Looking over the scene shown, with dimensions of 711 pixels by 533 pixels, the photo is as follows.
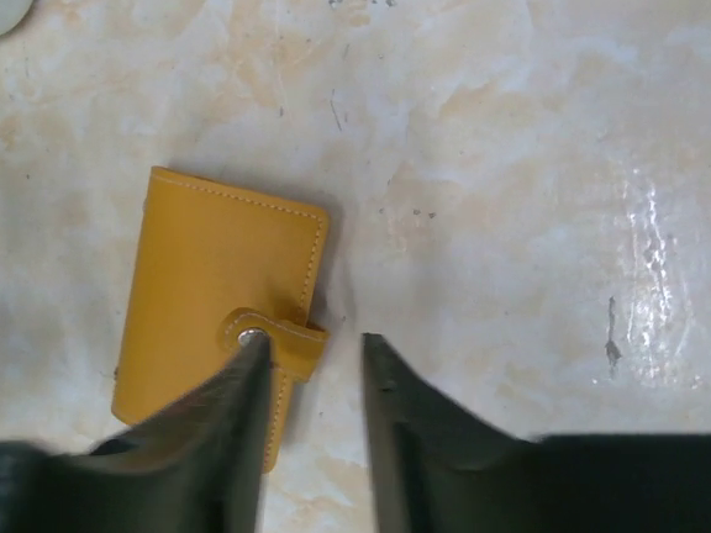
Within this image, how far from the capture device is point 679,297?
0.571 ft

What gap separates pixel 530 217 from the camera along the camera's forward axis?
183 millimetres

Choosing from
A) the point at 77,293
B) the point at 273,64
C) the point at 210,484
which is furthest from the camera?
the point at 77,293

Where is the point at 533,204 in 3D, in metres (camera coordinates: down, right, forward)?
(-0.021, 0.060, 0.182)

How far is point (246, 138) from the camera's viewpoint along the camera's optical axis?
0.676ft

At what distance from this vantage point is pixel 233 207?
194 mm

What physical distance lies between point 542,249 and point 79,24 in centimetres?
20.8

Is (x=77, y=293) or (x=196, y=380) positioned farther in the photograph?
(x=77, y=293)

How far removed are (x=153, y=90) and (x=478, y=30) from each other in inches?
5.04

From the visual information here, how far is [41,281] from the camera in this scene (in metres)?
0.238

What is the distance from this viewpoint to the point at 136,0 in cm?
21.2

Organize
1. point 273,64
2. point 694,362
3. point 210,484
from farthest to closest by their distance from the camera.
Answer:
point 273,64 > point 694,362 > point 210,484

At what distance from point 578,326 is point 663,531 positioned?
0.531 feet

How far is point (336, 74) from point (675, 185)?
0.391ft

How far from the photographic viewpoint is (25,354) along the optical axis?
0.245 meters

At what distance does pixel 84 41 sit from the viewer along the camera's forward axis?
22.0 centimetres

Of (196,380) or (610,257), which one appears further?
(196,380)

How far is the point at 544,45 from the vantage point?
0.177m

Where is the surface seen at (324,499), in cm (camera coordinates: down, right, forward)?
(9.4, -1.3, 21.3)

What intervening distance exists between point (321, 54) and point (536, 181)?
0.293 ft

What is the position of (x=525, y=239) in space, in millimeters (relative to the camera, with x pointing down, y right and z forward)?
(-9, 58, 184)

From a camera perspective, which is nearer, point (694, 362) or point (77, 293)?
point (694, 362)

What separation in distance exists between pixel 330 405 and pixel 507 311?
7.7 centimetres
